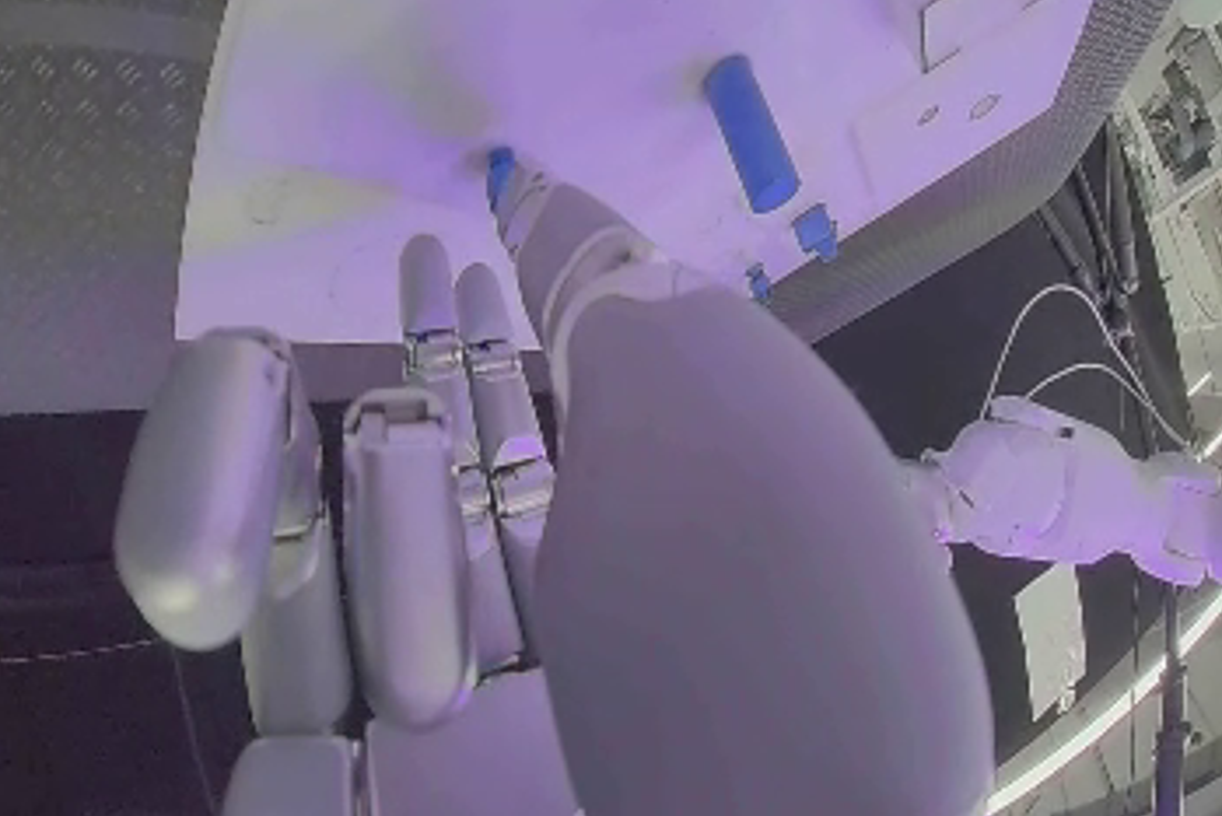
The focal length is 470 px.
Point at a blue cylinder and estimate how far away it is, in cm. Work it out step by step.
Pixel: (747, 120)
Opposite edges: (722, 63), (780, 206)
Apparent size = √((780 - 722)² + (206 - 63)²) = 154 px
Physical size ≈ 4.0 cm
Depth = focal length · physical size / apparent size = 470 · 4.0 / 154 = 12.2 cm
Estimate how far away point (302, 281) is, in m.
0.165
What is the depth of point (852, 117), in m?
0.196
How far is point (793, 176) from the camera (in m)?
0.125
